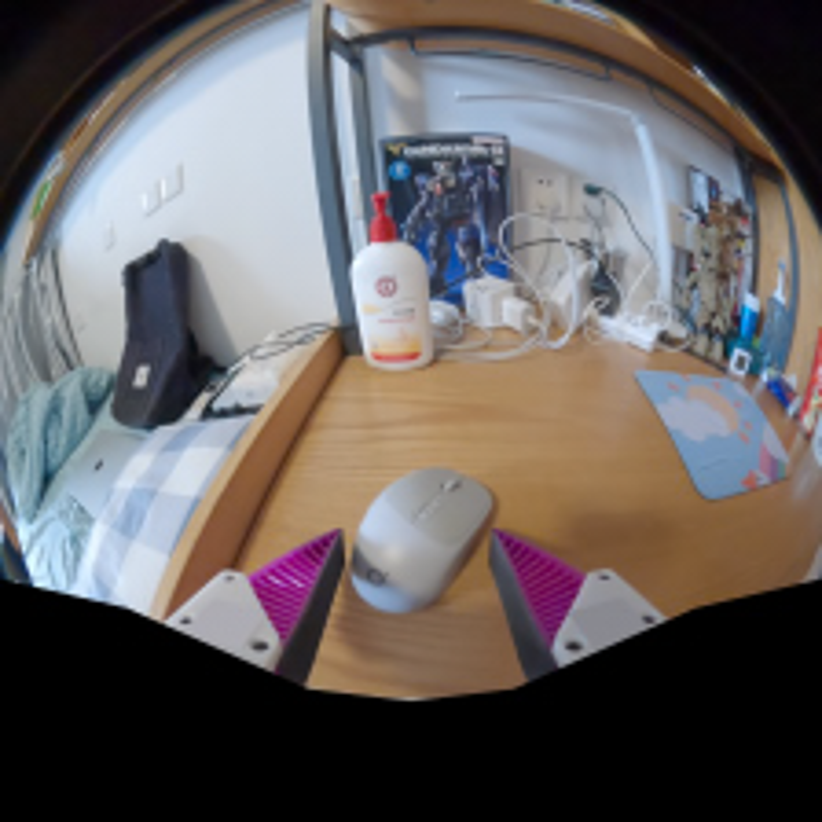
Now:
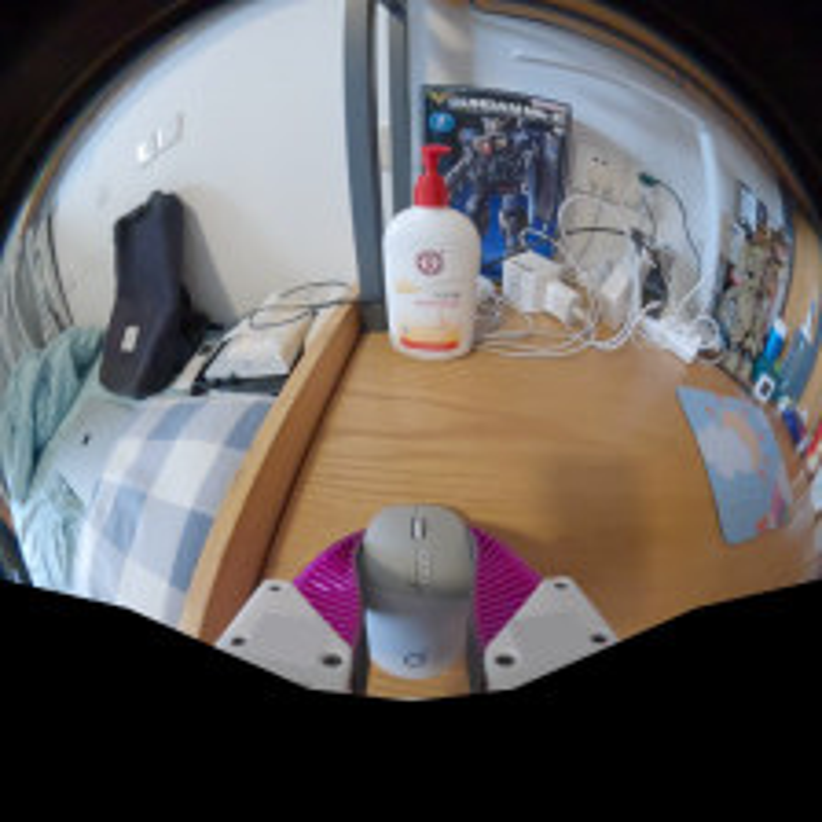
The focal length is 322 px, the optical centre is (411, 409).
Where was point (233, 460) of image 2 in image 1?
[233, 460]
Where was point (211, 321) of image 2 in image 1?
[216, 363]
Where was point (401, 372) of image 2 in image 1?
[374, 382]
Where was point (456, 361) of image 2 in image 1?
[421, 370]
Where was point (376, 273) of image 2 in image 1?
[350, 303]
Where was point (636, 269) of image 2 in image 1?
[581, 272]
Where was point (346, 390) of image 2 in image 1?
[328, 398]
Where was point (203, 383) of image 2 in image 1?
[210, 414]
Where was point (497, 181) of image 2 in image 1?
[451, 217]
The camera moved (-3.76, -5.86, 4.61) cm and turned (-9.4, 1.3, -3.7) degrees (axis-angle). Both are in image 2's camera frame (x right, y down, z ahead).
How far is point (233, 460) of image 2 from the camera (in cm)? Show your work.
Same point in image 1: (233, 460)
Lens distortion: too large to triangulate
Depth by eye ≈ 27.7 cm
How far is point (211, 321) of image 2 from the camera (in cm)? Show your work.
Same point in image 1: (216, 363)
Lens distortion: too large to triangulate
Depth by eye ≈ 67.3 cm
